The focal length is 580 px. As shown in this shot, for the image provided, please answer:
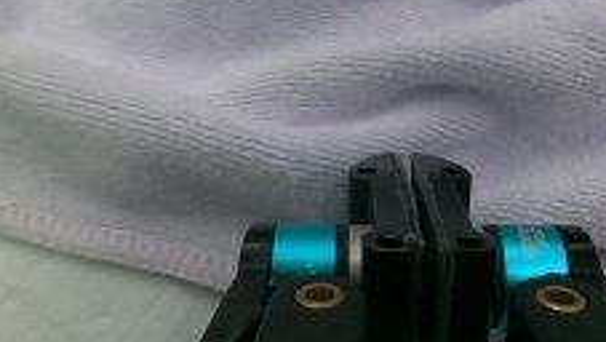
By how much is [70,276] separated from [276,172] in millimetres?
48

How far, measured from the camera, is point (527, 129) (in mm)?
113

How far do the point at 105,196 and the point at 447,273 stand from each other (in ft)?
0.20

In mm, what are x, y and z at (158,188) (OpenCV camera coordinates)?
(-25, 3, 104)

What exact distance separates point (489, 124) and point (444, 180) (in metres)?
0.03

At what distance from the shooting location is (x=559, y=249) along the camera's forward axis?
7.9 centimetres

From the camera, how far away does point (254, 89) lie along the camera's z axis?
0.373 feet

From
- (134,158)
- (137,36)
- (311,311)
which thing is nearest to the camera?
(311,311)

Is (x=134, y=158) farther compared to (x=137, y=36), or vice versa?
(x=137, y=36)

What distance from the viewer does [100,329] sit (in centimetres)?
11.3

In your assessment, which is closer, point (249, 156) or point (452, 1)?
point (249, 156)

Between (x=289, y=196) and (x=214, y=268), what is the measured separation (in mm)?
19

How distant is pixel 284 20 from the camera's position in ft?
0.42

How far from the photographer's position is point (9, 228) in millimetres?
122

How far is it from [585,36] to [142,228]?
0.297ft

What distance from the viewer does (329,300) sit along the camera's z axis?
0.240 feet

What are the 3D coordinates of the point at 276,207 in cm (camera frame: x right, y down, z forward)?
(-0.5, 0.7, 10.6)

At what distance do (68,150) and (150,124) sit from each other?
0.62 inches

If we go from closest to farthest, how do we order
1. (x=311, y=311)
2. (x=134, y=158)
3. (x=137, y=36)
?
(x=311, y=311), (x=134, y=158), (x=137, y=36)

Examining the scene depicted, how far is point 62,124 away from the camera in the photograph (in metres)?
0.10

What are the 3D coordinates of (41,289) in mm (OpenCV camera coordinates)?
(-51, 23, 117)

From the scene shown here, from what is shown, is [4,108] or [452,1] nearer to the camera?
[4,108]

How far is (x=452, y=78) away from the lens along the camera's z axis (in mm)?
114
